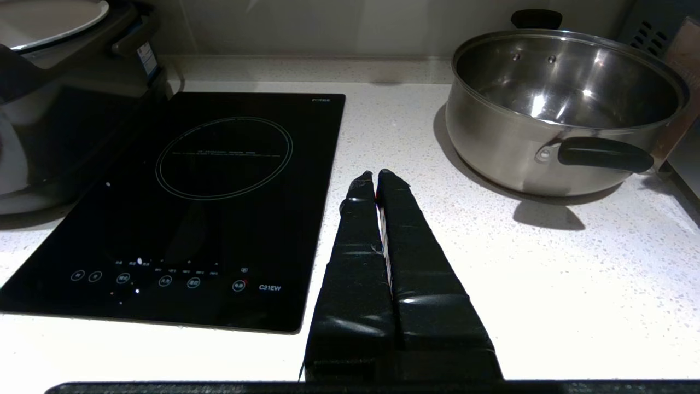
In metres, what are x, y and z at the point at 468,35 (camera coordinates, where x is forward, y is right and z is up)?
(0.606, 0.206, 0.287)

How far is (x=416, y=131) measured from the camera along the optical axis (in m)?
0.55

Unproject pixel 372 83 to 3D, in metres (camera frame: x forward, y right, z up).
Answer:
(0.656, 0.042, 0.218)

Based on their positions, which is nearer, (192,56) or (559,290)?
(559,290)

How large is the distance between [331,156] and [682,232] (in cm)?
43.9

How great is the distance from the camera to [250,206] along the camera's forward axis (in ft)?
1.45

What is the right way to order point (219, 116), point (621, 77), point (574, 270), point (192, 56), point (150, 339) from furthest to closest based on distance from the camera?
point (192, 56) → point (219, 116) → point (621, 77) → point (574, 270) → point (150, 339)

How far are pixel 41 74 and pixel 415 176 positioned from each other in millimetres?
440

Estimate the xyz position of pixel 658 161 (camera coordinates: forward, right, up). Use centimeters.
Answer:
(45.8, 40.7, 5.2)

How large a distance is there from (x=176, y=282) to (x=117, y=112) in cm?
27.7

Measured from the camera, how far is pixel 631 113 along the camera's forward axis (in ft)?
1.51

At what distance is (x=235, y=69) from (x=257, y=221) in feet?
1.28

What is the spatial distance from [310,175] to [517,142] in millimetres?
258

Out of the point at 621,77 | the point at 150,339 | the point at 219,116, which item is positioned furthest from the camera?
the point at 219,116

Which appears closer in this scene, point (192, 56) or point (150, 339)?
point (150, 339)

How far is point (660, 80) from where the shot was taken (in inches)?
16.93

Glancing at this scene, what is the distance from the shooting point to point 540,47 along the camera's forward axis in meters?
0.52

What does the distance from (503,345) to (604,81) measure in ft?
1.35

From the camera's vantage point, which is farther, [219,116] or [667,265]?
[219,116]

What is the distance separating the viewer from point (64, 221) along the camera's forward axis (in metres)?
0.43

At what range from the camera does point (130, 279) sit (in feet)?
1.22

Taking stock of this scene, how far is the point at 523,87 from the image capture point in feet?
1.76

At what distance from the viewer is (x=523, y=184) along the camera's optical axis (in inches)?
16.74
